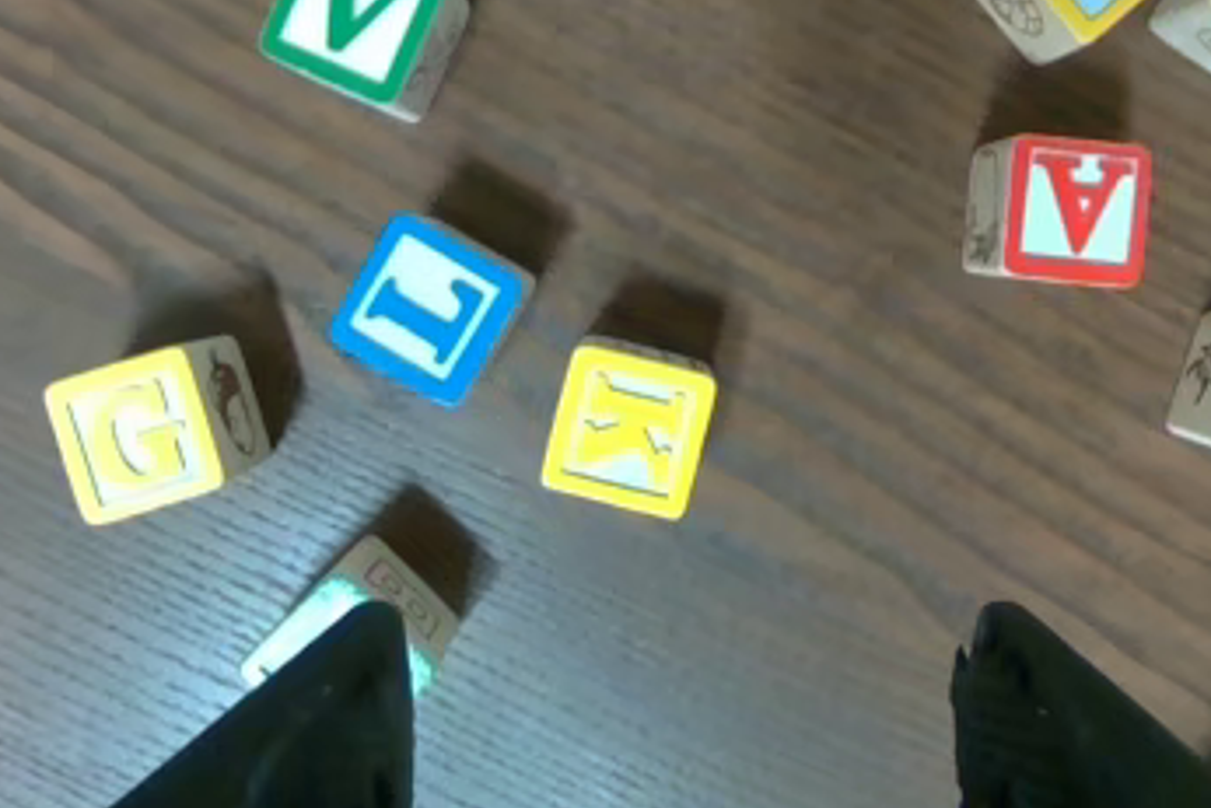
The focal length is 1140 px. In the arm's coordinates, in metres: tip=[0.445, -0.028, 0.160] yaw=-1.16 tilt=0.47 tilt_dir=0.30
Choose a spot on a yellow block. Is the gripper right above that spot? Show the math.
Yellow block: at (635, 393)
Where the gripper would land: (633, 442)
Gap right in the image ≈ 0.001 m
Gap up in the image ≈ 0.009 m
Image right, in the arm's axes = (cos(yaw), sin(yaw)) = (cos(-1.16), sin(-1.16)) = (0.399, -0.917)
Image up, in the arm's axes = (-sin(yaw), cos(yaw)) = (0.917, 0.399)
Move = gap right × image right + gap up × image up = 0.001 × (0.399, -0.917) + 0.009 × (0.917, 0.399) = (0.009, 0.003) m
New position = tip + move = (0.445, -0.028) + (0.009, 0.003) = (0.454, -0.025) m
Length of the move = √(0.009² + 0.003²) = 0.009 m
Lined up (within 0.02 m)? 0.009 < 0.02, so yes
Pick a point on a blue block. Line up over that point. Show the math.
Blue block: at (439, 295)
Where the gripper would land: (633, 442)
Gap right in the image ≈ -0.039 m
Gap up in the image ≈ 0.029 m
Image right, in the arm's axes = (cos(yaw), sin(yaw)) = (cos(-1.16), sin(-1.16)) = (0.399, -0.917)
Image up, in the arm's axes = (-sin(yaw), cos(yaw)) = (0.917, 0.399)
Move = gap right × image right + gap up × image up = -0.039 × (0.399, -0.917) + 0.029 × (0.917, 0.399) = (0.011, 0.047) m
New position = tip + move = (0.445, -0.028) + (0.011, 0.047) = (0.456, 0.019) m
Length of the move = √(0.011² + 0.047²) = 0.048 m
Lined up before moving (within 0.02 m)? 0.048 ≥ 0.02, so no
